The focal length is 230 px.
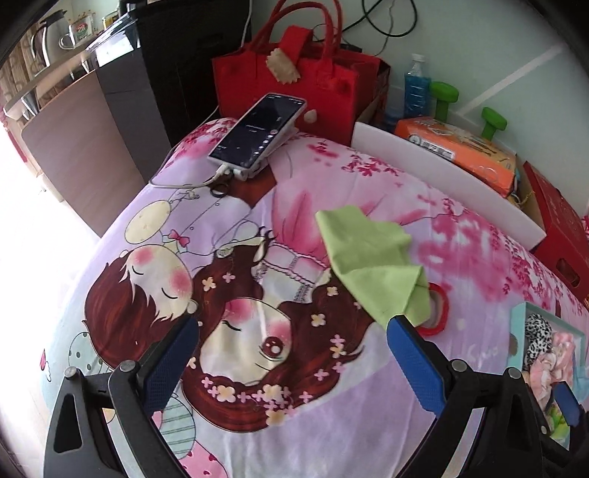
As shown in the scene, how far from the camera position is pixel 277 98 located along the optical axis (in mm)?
321

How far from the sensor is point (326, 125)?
1.193 ft

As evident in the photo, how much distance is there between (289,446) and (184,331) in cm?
14.5

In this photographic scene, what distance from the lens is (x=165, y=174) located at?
28.5 cm

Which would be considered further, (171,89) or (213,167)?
(171,89)

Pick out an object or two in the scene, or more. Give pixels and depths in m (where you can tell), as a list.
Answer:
- pink cartoon bedspread (254, 238): 0.238 m
- phone (256, 130): 0.297 m
- red felt bag (288, 80): 0.332 m
- green cloth (375, 262): 0.218 m
- red tape ring (439, 311)

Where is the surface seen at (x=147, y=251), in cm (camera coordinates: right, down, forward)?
(-15.6, 1.1, 21.0)

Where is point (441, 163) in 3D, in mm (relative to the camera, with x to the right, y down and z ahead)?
(224, -119, 289)

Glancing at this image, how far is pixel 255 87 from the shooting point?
0.366 m

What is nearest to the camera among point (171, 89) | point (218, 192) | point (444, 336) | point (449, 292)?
point (444, 336)

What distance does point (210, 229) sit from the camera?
9.27 inches

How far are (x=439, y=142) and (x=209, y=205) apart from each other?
37.4 centimetres

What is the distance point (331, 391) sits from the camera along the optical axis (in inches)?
6.35

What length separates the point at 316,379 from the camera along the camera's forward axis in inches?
6.61

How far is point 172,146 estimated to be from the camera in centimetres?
42.8

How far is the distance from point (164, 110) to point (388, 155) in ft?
1.407

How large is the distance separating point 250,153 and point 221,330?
0.214m

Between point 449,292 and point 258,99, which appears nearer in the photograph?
point 449,292
